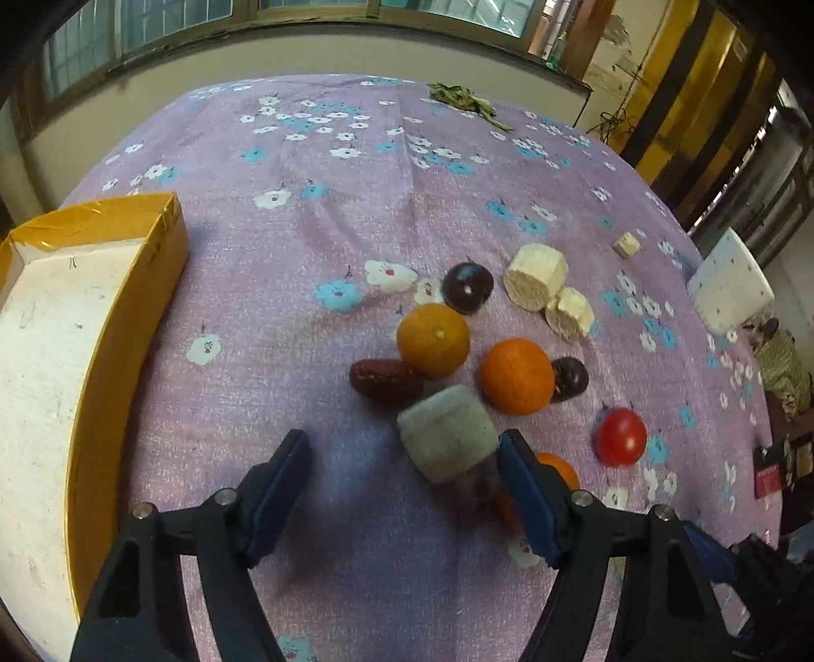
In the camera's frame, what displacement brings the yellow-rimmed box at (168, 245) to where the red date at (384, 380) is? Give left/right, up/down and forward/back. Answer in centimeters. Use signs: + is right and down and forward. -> [+12, +7, +0]
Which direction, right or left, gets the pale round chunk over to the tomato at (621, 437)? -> right
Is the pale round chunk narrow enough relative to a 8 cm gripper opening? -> Yes
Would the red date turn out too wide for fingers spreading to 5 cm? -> No
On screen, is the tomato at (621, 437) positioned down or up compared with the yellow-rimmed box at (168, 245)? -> down
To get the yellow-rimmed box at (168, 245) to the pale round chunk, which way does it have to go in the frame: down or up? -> down
